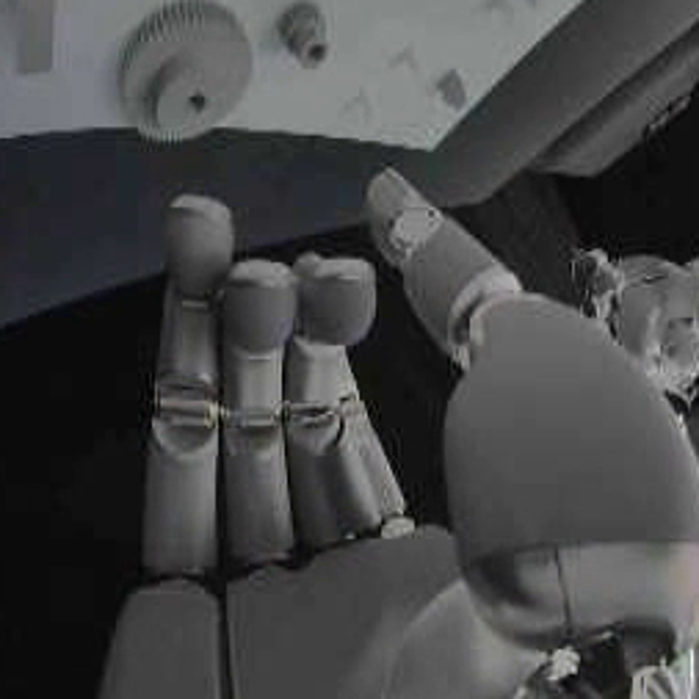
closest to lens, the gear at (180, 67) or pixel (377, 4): the gear at (180, 67)
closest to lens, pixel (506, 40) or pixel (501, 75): pixel (506, 40)
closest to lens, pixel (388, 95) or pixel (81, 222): pixel (81, 222)
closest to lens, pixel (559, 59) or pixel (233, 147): pixel (233, 147)
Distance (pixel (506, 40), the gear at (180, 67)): 262 mm
